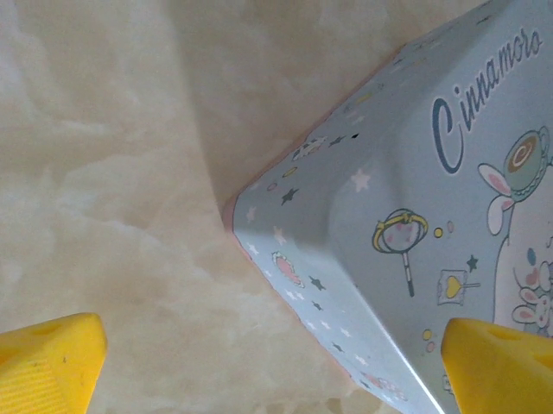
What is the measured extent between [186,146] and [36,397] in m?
0.10

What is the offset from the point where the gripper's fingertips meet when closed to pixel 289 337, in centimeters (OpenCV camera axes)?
(0.6, 3.0, 7.5)

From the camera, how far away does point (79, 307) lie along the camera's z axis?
0.12 m

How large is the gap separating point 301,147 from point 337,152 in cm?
4.6

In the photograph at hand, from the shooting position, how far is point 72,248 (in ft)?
0.40

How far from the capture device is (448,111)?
0.11 m

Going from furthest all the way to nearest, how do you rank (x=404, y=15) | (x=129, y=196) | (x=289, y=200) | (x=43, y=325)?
(x=404, y=15)
(x=129, y=196)
(x=289, y=200)
(x=43, y=325)

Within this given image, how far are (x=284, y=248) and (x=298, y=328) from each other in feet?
0.25

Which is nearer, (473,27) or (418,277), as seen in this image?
(418,277)

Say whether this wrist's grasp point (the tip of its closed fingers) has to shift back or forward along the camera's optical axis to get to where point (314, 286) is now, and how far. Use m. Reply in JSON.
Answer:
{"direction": "forward", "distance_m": 0.021}

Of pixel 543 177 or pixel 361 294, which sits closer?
pixel 361 294

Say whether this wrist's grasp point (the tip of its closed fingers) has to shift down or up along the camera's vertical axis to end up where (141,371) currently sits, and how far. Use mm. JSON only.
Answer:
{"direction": "down", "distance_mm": 31}

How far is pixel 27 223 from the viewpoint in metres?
0.12

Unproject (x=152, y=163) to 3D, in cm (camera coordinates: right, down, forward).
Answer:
(-4.8, -1.8, 13.6)

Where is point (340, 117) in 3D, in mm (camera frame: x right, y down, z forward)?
(31, -41, 155)

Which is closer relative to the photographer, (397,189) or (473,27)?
(397,189)

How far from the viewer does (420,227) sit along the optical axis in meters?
0.10

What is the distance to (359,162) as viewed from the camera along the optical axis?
0.311 ft

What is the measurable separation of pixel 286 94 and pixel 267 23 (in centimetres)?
3.4

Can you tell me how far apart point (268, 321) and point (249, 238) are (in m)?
0.05

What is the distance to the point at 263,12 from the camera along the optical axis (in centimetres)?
15.9

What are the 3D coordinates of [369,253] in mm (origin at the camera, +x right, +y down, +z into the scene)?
(26, 12, 90)

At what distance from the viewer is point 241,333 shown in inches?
6.10

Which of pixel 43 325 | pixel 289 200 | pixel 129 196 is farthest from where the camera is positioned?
pixel 129 196

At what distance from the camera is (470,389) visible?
82 mm

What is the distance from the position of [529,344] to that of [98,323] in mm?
105

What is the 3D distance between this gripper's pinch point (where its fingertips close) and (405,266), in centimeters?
4.0
